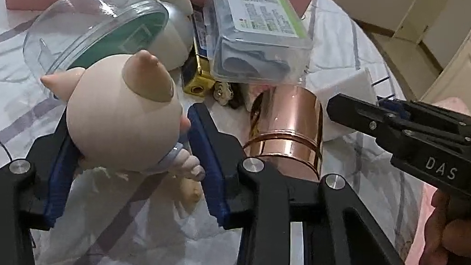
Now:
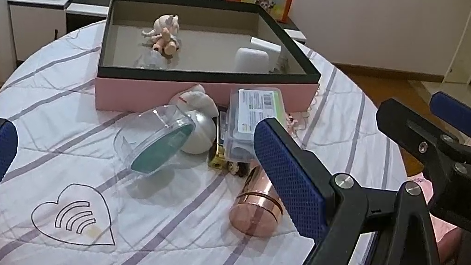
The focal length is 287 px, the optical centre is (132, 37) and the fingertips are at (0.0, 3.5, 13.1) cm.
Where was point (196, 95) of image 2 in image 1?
out of view
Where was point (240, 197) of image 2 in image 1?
[250, 144]
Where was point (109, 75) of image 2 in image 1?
out of view
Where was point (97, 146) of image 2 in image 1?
[3, 61]
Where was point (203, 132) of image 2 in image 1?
[177, 33]
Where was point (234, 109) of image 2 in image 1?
[217, 4]
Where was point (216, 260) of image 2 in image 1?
[222, 259]
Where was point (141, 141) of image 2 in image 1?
[70, 45]
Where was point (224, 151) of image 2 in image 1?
[209, 65]
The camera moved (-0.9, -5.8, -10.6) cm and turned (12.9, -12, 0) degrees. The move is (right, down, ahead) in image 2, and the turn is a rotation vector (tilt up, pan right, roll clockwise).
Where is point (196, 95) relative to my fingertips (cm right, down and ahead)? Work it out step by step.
In image 1: out of view, so can't triangulate
Depth by eye ≈ 29.0 cm
Right of the camera ≈ 6.7 cm
Down from the camera ≈ 6.1 cm
Offset = (right, down, depth) − fingertips = (6.7, 6.1, 29.0) − (0.0, 3.5, 13.1) = (6.7, 2.6, 15.9) cm
Between the fingers? no
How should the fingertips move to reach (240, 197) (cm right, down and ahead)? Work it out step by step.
In image 1: (250, 144)
Lens distortion: too large to triangulate
Depth by eye ≈ 19.9 cm
Right of the camera ≈ 8.9 cm
Down from the camera ≈ 13.3 cm
Offset = (right, down, depth) − fingertips = (8.9, 13.3, 19.9) − (0.0, 3.5, 13.1) = (8.9, 9.8, 6.8) cm
Between the fingers? no
